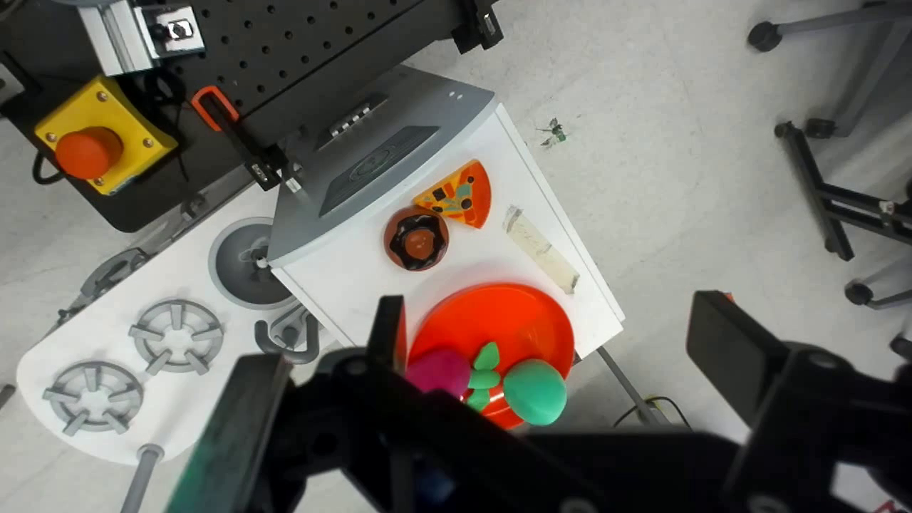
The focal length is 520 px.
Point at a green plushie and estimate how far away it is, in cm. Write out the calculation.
Position in the image: (534, 392)
Edges: (511, 367), (559, 416)
Size in pixels = sqrt((559 - 511)^2 + (416 - 367)^2) = 69 px
True size: about 6.8 cm
Distance = focal length * true size / size in pixels = 520 * 6.8 / 69 = 51.2 cm
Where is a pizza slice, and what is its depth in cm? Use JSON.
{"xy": [459, 194], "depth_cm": 47.1}
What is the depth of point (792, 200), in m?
1.625
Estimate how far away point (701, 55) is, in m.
1.373
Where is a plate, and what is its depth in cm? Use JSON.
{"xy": [499, 307], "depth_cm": 54.0}
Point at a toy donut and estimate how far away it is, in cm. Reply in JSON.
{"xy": [417, 239], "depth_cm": 46.7}
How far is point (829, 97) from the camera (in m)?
1.506
